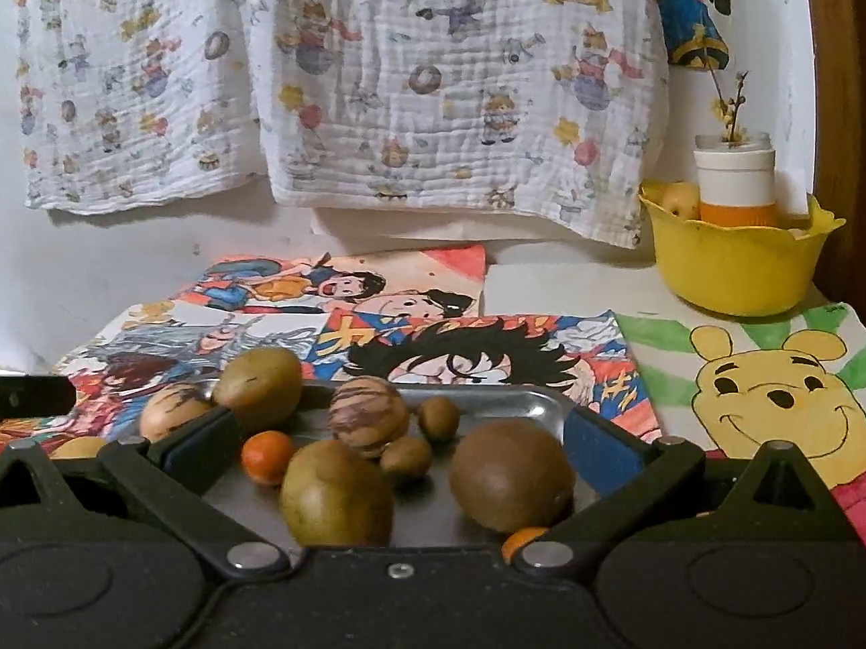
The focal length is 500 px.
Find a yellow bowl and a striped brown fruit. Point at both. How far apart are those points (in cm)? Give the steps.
Yellow bowl: at (732, 257), depth ≈ 35.1 cm
Striped brown fruit: at (368, 416), depth ≈ 27.5 cm
Gap across the image ≈ 30.9 cm
Depth gap = 35.1 - 27.5 = 7.6 cm
Distance = √(gap across the image² + depth gap²) = √(30.9² + 7.6²) = 31.8 cm
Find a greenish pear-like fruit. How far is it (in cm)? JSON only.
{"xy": [339, 493], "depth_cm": 20.2}
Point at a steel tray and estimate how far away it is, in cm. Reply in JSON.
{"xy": [530, 399], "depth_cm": 32.2}
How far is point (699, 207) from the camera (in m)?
0.425
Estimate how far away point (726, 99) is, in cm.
45.4
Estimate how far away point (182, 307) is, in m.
0.520
